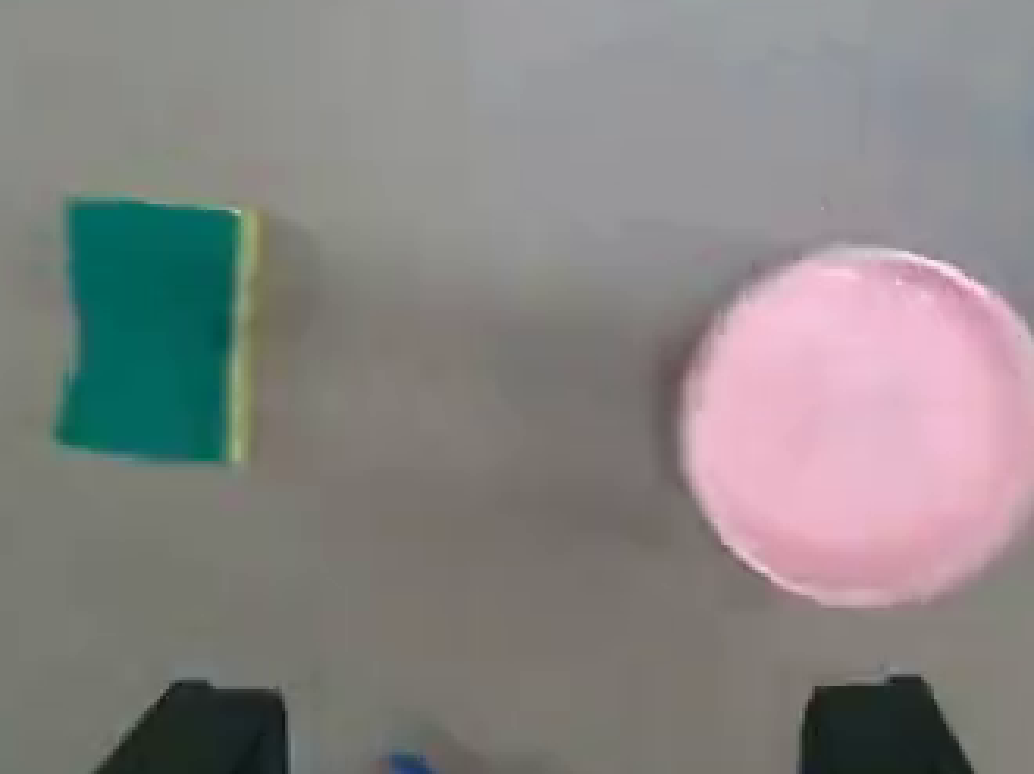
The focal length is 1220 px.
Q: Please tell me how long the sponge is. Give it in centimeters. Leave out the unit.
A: 10.0
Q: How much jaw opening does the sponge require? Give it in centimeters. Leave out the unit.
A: 6.5
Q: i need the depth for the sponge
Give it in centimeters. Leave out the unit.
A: 46.7
